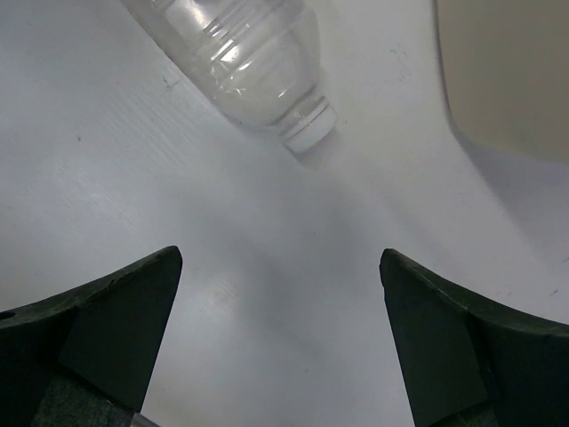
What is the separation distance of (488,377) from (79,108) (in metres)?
0.289

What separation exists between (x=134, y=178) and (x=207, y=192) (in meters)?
0.057

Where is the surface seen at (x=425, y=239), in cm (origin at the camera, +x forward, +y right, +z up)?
(31.8, 12.1, -2.6)

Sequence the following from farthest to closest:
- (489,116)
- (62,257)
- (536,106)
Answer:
(62,257)
(489,116)
(536,106)

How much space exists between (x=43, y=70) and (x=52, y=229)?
0.386ft

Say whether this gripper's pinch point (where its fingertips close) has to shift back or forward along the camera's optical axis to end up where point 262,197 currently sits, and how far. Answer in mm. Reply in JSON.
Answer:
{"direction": "forward", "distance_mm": 138}

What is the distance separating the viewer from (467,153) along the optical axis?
0.988ft

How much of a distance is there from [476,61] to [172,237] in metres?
0.258

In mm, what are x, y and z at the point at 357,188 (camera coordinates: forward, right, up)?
(296, 55, 19)

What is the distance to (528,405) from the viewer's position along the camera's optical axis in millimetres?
60

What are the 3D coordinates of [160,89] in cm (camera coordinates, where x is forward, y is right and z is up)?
(25.7, -9.8, 9.0)

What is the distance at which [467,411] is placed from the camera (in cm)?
7.7

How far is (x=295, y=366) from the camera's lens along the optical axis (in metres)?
0.334

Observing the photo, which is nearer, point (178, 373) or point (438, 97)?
point (438, 97)

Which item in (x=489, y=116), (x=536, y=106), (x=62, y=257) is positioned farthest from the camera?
(x=62, y=257)

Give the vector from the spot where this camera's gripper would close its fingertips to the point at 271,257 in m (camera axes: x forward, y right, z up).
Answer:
(0.153, -0.012, -0.021)

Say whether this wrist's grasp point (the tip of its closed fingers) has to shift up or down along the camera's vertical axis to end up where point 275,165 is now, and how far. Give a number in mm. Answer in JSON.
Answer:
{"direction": "up", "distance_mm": 55}

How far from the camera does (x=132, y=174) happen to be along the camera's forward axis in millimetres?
270

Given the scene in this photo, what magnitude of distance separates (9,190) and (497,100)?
0.352 meters

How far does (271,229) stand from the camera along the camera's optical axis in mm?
296

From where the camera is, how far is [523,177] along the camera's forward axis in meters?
0.315

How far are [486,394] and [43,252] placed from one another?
1.037 feet

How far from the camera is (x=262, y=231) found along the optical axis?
29.5 centimetres

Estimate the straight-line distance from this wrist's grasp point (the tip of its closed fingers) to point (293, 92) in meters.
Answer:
0.117

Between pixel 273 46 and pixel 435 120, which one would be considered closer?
pixel 273 46

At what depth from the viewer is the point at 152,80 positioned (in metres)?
0.254

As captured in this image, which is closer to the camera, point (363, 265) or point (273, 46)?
point (273, 46)
